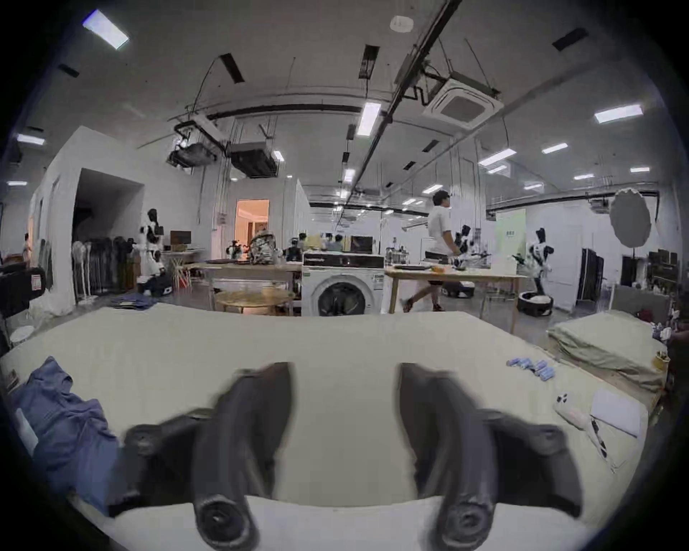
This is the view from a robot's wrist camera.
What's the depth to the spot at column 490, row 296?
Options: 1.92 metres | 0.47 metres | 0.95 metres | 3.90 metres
3.90 metres

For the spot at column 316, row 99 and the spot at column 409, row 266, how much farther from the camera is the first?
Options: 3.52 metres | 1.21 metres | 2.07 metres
2.07 metres

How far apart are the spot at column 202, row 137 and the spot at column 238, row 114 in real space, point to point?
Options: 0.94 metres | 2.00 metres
2.00 metres

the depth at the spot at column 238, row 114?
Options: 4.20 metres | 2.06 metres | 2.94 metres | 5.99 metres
2.94 metres

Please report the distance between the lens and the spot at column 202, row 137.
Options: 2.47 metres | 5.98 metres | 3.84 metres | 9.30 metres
3.84 metres

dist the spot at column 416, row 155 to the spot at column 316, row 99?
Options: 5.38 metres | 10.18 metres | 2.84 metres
5.38 metres

